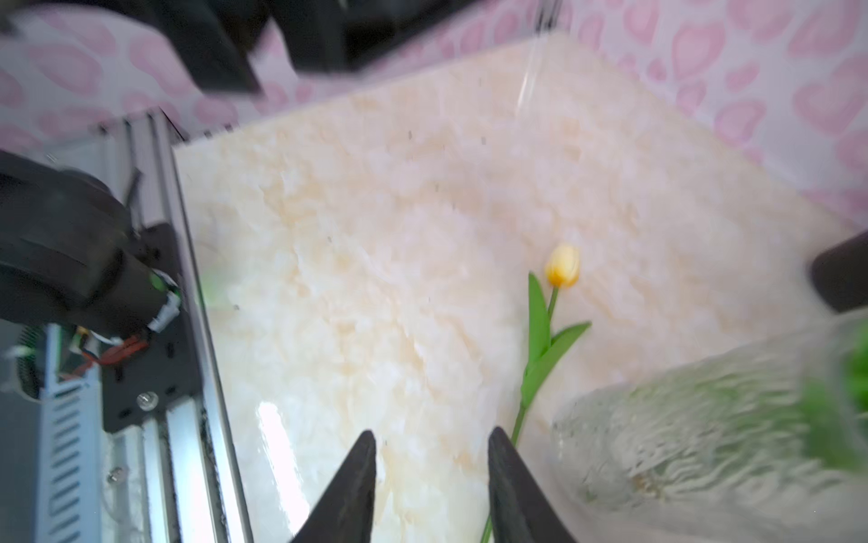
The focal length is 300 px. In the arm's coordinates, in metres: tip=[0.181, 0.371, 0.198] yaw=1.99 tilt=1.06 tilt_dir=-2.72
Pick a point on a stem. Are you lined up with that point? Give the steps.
Stem: pixel (522, 410)
Spot straight below the gripper: (427, 474)
Offset right in the image ≈ 0.083 m
Offset up in the image ≈ 0.044 m
Image right, in the arm's axes = (cos(yaw), sin(yaw)) = (cos(1.99), sin(1.99)) = (-0.407, 0.913)
Image up, in the arm's axes = (-sin(yaw), cos(yaw)) = (-0.913, -0.407)
Move = offset right · image right + offset up · image up = 0.083 · (-0.407, 0.913) + 0.044 · (-0.913, -0.407) = (-0.074, 0.058) m
Goal = tip + move = (0.181, 0.371) + (-0.074, 0.058) = (0.107, 0.429) m
Length of the move = √((-0.074)² + 0.058²) = 0.094 m
Lined up (within 0.02 m)? 0.094 ≥ 0.02, so no
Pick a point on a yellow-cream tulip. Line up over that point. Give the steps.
Yellow-cream tulip: pixel (562, 268)
Spot straight below the gripper: (427, 474)
Offset right in the image ≈ 0.135 m
Offset up in the image ≈ 0.161 m
Image right, in the arm's axes = (cos(yaw), sin(yaw)) = (cos(1.99), sin(1.99)) = (-0.407, 0.913)
Image up, in the arm's axes = (-sin(yaw), cos(yaw)) = (-0.913, -0.407)
Move = offset right · image right + offset up · image up = 0.135 · (-0.407, 0.913) + 0.161 · (-0.913, -0.407) = (-0.202, 0.058) m
Goal = tip + move = (0.181, 0.371) + (-0.202, 0.058) = (-0.021, 0.429) m
Length of the move = √((-0.202)² + 0.058²) = 0.210 m
Lined up before the move (within 0.02 m)? 0.210 ≥ 0.02, so no
